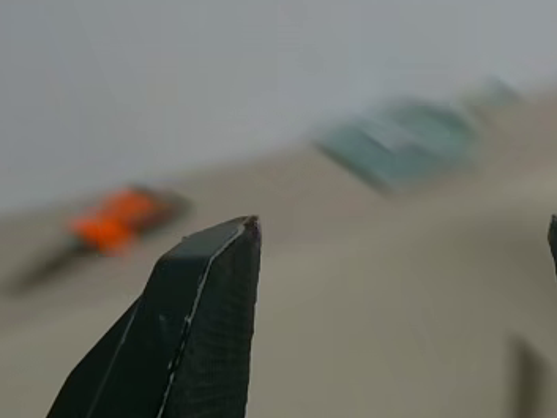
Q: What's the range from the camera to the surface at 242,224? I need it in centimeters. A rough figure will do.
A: 10 cm
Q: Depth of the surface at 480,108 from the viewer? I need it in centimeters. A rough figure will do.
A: 68 cm
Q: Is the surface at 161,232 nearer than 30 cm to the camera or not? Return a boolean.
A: false
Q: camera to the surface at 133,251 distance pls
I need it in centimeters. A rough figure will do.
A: 46 cm
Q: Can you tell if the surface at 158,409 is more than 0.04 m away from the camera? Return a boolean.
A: true
